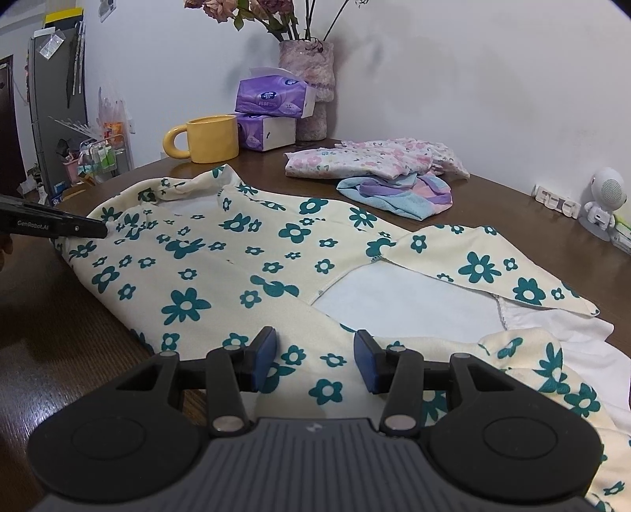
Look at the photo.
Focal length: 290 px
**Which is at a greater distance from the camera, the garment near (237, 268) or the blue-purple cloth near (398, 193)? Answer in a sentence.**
Looking at the garment near (237, 268) and the blue-purple cloth near (398, 193), the one further back is the blue-purple cloth.

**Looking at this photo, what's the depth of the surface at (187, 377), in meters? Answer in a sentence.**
Along the camera's viewing axis, the surface at (187, 377) is 0.080 m out.

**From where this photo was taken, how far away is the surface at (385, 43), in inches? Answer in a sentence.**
Along the camera's viewing axis, the surface at (385, 43) is 19.7 in out.

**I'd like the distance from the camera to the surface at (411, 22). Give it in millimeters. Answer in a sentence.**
From the viewpoint of this photo, the surface at (411, 22) is 440 mm away.

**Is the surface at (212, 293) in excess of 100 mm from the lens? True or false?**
true

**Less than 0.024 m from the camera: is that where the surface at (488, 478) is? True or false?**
false

